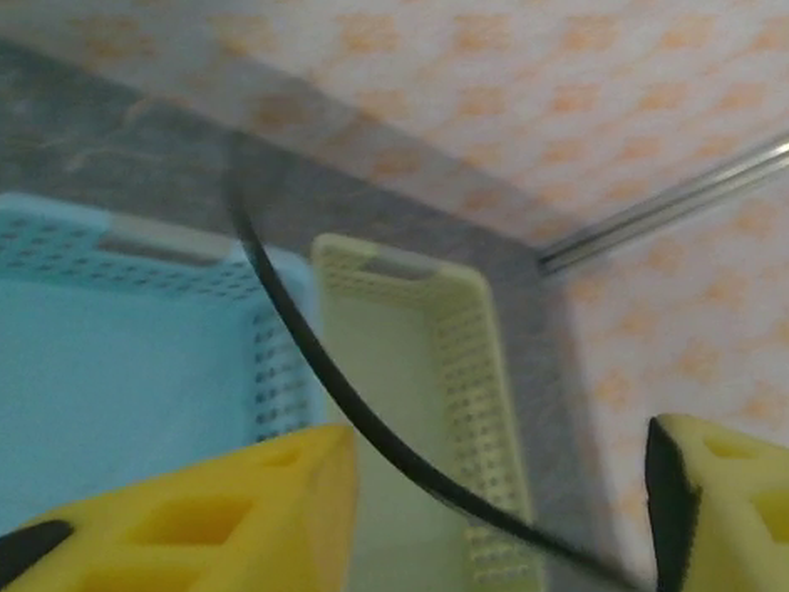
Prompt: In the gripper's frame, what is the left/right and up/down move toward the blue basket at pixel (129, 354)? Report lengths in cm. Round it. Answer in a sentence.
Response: It's 25 cm left and 21 cm down in the gripper's frame.

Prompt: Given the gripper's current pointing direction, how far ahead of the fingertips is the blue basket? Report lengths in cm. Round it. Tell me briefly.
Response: It's 28 cm.

